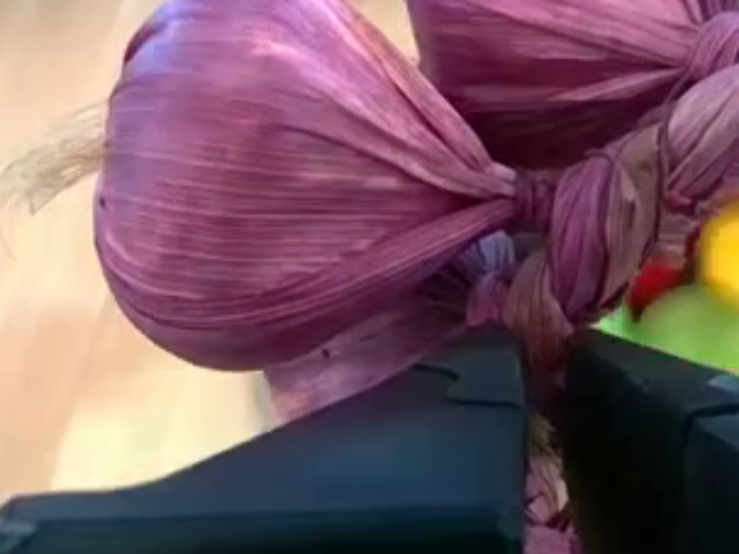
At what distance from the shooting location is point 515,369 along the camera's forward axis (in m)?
0.07

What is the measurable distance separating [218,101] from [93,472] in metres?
0.34

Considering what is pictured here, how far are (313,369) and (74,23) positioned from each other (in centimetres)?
46.1

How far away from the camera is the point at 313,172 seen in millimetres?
99

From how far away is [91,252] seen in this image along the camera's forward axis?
0.45 meters

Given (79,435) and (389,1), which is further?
(389,1)

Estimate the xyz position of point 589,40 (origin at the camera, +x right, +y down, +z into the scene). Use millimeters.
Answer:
(29, -31, 100)

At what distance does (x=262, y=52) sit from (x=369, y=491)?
66mm

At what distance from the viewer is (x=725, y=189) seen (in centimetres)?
9.5

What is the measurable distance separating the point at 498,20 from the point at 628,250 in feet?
0.11

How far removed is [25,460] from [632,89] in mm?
378

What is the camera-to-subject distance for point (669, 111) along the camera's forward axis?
9.7 cm

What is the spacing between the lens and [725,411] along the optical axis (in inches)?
2.45

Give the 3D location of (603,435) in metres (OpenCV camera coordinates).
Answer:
(0.025, 0.017, 0.081)

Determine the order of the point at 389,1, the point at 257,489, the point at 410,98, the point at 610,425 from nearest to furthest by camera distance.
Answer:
the point at 257,489, the point at 610,425, the point at 410,98, the point at 389,1

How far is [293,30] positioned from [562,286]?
47mm

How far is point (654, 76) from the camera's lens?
0.10 metres

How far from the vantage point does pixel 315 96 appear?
0.10 meters

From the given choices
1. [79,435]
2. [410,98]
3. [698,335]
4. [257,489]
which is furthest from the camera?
[79,435]

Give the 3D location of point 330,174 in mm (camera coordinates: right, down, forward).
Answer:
(-5, -13, 99)

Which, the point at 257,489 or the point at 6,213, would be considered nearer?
the point at 257,489

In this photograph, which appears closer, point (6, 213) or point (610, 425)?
point (610, 425)

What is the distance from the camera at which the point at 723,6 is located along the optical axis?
10.0cm
